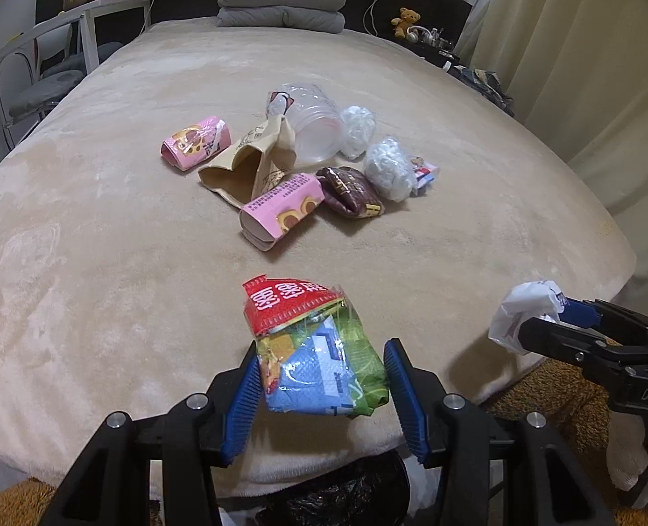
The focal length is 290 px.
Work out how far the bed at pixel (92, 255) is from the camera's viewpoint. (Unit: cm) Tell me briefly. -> It's about 16.1 cm away.
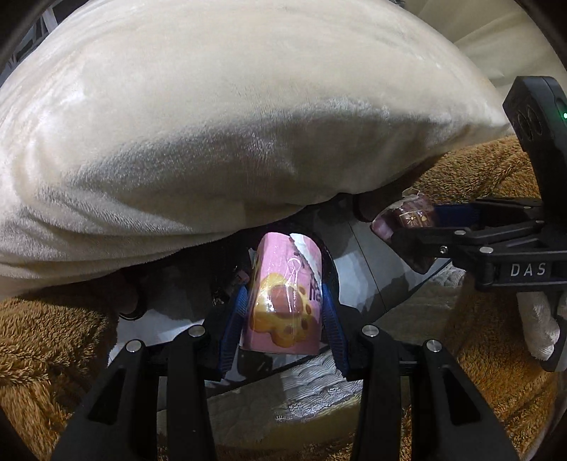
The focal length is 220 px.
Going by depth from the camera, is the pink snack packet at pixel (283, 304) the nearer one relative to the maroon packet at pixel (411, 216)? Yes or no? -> Yes.
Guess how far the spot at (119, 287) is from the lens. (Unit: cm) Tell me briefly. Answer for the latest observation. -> Roughly 30.3 cm.
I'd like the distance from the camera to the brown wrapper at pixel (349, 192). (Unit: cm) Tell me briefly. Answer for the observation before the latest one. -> Looks like 22.8 cm.
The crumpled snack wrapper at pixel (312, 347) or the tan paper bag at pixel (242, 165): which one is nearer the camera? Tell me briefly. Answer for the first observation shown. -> I'd say the crumpled snack wrapper.
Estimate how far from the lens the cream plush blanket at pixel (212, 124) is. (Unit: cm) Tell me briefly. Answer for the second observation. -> Somewhere near 9.5 cm.
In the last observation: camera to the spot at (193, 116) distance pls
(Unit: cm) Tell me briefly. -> Maybe 8.9 cm.
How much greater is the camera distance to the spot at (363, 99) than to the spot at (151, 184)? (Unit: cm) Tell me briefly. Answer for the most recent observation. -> By about 2.4 cm.
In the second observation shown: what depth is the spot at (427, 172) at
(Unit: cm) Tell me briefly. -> Estimated at 31.3 cm.
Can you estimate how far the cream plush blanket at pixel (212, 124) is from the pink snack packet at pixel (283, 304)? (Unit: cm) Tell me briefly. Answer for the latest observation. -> Straight line: 9.4 cm.
